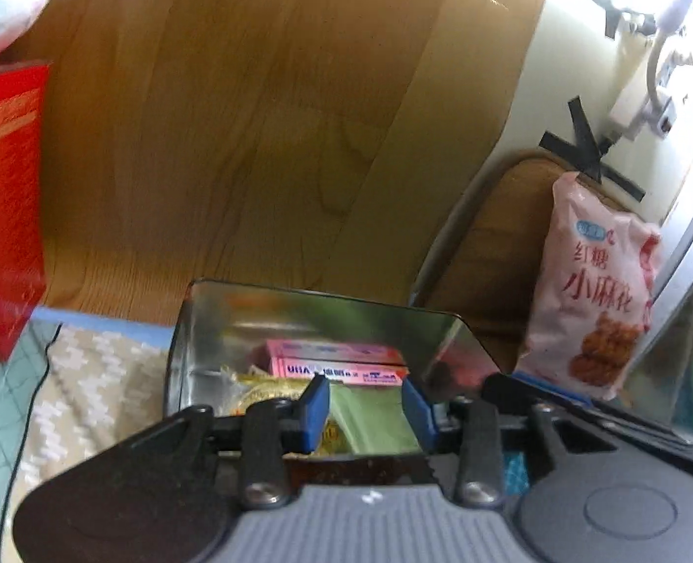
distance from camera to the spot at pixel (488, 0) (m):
0.20
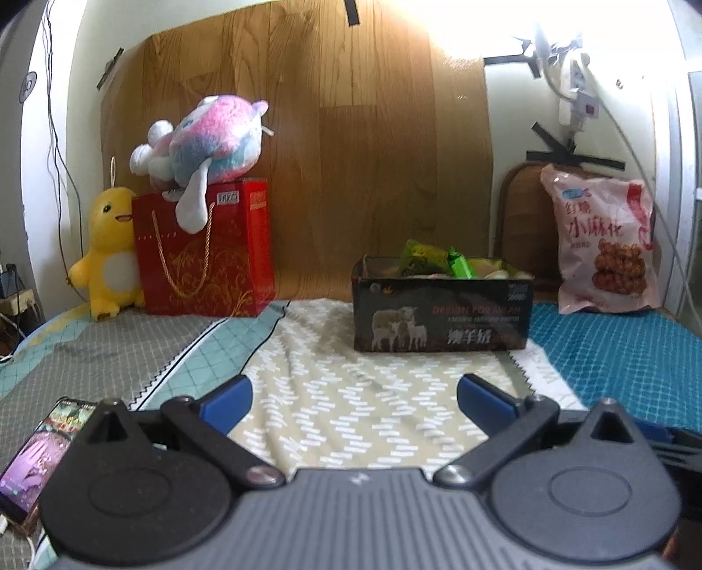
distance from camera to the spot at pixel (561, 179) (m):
0.43
